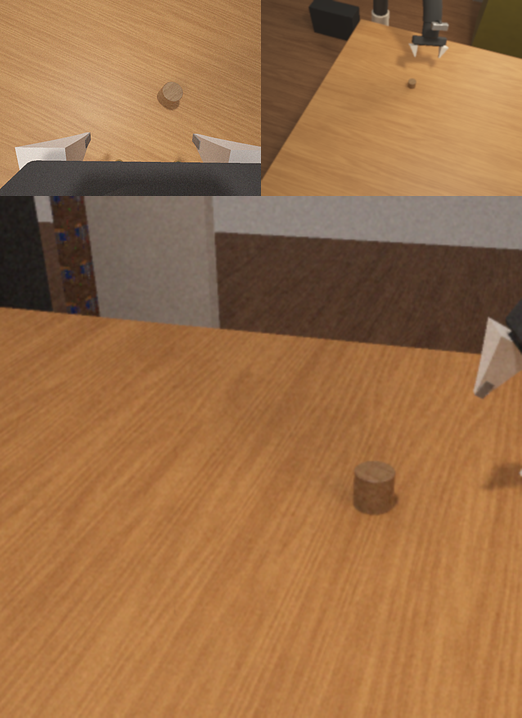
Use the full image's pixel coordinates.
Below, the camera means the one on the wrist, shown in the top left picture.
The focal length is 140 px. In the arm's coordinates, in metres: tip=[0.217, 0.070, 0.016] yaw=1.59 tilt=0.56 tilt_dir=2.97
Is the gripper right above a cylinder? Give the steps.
Cylinder: at (169, 94)
Where the gripper would land: (130, 138)
Offset right in the picture ~ 0.059 m
Offset up in the picture ~ 0.069 m
Picture right, in the arm's axes = (cos(yaw), sin(yaw)) = (cos(1.59), sin(1.59)) = (-0.019, 1.000)
Picture up, in the arm's axes = (-sin(yaw), cos(yaw)) = (-1.000, -0.019)
Move = offset right * picture right + offset up * picture up = 0.059 * (-0.019, 1.000) + 0.069 * (-1.000, -0.019) = (-0.070, 0.058) m
Target = tip + move = (0.217, 0.070) + (-0.070, 0.058) = (0.147, 0.128) m
Length of the move = sqrt((-0.070)**2 + 0.058**2) = 0.091 m
Lined up (within 0.02 m)? 0.091 >= 0.02, so no
